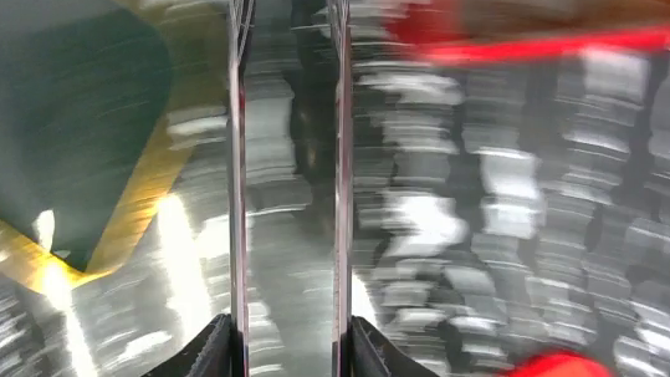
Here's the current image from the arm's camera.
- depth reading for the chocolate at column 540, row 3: 26 cm
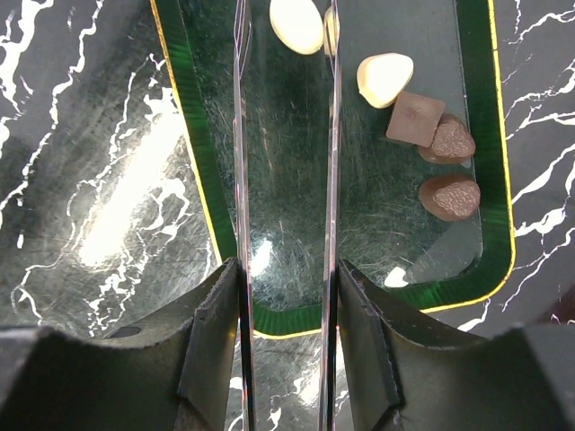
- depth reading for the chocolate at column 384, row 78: 20 cm
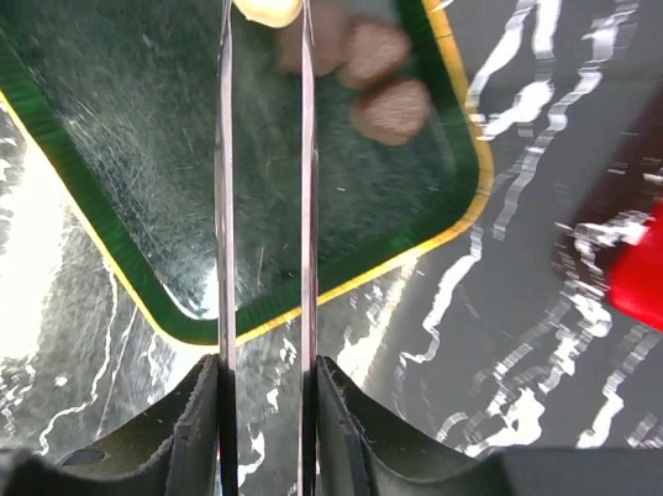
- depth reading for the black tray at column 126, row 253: 24 cm
